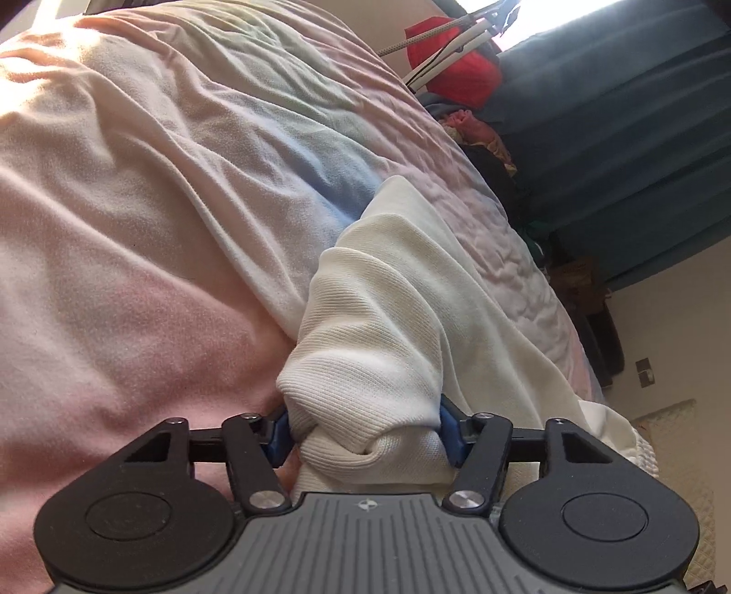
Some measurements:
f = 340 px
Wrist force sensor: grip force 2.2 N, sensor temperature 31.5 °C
### Looking at this photo, what's the depth of the cream-white knit garment at [388, 293]?
Depth: 13.4 cm.

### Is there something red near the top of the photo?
Yes, there is.

### How much more distant from the viewpoint is the point at [615, 245] than the point at [336, 180]?
Roughly 133.0 cm.

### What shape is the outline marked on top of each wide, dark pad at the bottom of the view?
Oval

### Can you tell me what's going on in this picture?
A dark gripper with blue-tipped fingers is around a bunched-up cream ribbed cloth lying on a pastel-coloured bedspread.

### Depth of the bed at [137, 229] from the viewer?
Roughly 12.5 cm.

### Calculate the distance from the point at [186, 289] to the cream-white knit garment at [388, 293].
They're about 9.1 cm apart.

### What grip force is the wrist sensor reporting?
2.2 N

